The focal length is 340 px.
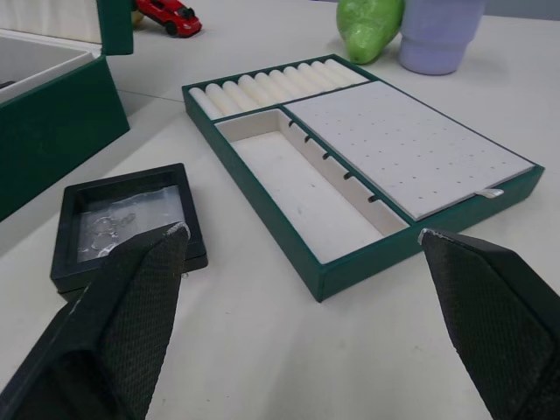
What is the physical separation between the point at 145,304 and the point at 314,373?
93mm

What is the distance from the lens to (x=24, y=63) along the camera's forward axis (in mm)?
271

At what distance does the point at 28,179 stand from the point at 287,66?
0.231m

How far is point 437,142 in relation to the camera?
0.222 m

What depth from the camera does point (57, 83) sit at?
21.2 centimetres

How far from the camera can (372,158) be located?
0.681ft

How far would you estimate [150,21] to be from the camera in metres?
0.500

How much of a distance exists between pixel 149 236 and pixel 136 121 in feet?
0.779

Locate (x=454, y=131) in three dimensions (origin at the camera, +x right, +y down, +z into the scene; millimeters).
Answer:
(120, -53, 232)

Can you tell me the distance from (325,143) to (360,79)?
0.385ft

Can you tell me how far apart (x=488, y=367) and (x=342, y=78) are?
0.280m

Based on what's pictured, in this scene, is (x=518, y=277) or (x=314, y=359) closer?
(x=518, y=277)

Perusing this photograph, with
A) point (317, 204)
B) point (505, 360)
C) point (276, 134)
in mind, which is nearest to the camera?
point (505, 360)

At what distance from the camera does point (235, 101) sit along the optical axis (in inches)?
11.00

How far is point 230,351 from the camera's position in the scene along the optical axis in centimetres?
14.5

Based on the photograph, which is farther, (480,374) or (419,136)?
(419,136)

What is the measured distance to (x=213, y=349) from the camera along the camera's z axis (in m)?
0.146

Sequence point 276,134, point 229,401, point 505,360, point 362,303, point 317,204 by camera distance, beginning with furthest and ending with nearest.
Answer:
point 276,134
point 317,204
point 362,303
point 229,401
point 505,360

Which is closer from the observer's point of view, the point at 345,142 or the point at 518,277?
the point at 518,277

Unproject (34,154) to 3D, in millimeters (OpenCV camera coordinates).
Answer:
(-151, -34, 209)

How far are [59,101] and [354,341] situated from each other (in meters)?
0.226

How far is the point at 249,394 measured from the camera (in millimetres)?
133

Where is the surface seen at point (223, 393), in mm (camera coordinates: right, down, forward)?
(-22, 72, 133)
